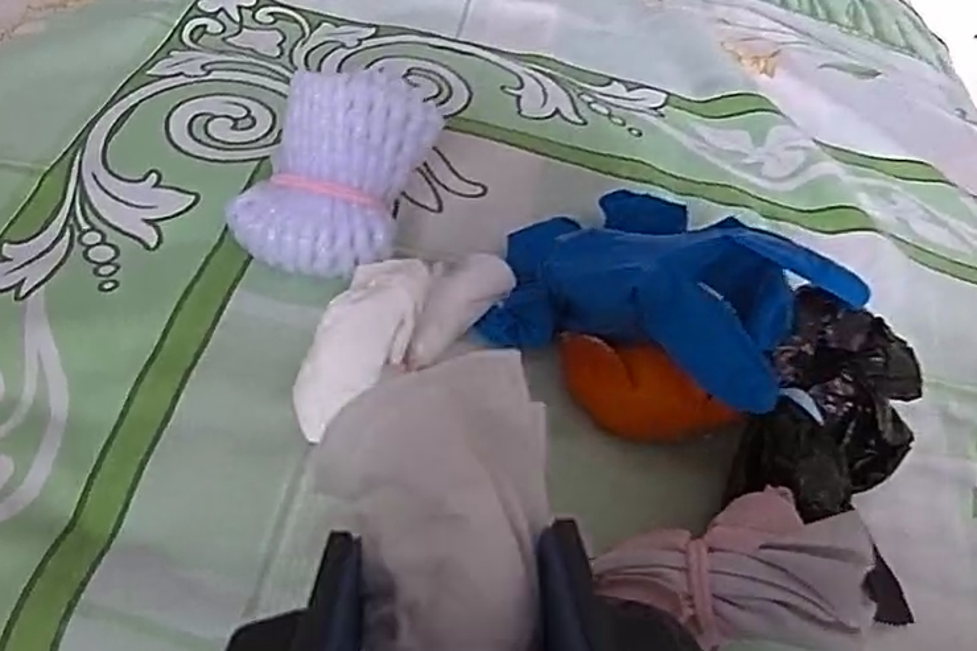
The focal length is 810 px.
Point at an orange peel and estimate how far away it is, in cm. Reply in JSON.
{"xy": [646, 402], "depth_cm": 25.5}
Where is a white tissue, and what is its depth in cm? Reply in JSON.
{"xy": [392, 322], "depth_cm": 22.8}
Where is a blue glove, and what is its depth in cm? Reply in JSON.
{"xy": [656, 287], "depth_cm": 24.8}
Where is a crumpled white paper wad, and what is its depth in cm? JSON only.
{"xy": [446, 513], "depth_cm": 11.1}
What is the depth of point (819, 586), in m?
0.18
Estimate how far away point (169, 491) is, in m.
0.23
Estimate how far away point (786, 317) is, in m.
0.24
